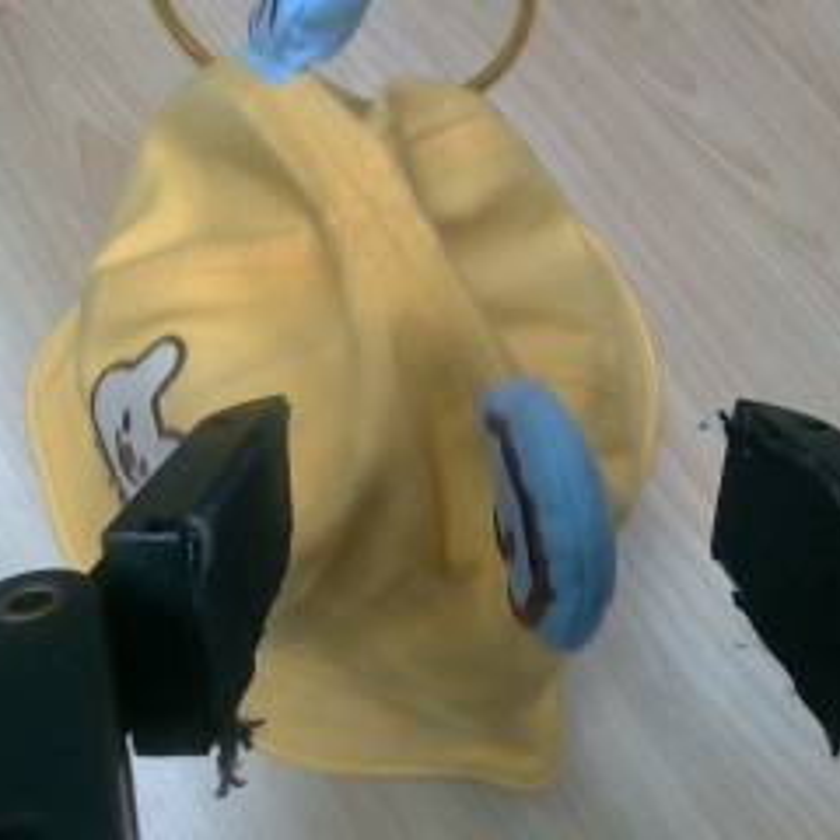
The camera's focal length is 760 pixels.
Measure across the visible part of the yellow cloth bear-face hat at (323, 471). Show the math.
Physical size: about 17.5 cm
Edge pixels: (250, 715), (441, 85)
Apparent size = sqrt((441 - 250)^2 + (715 - 85)^2) = 658 px
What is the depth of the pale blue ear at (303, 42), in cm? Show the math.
Physical size: about 2.0 cm
Edge pixels: (246, 42), (344, 42)
Apparent size = 344 - 246 = 98 px
Distance = focal length * physical size / apparent size = 760 * 2.0 / 98 = 15.5 cm
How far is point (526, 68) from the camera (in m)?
0.311
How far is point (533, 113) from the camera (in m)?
0.306
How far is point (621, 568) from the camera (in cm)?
26.0
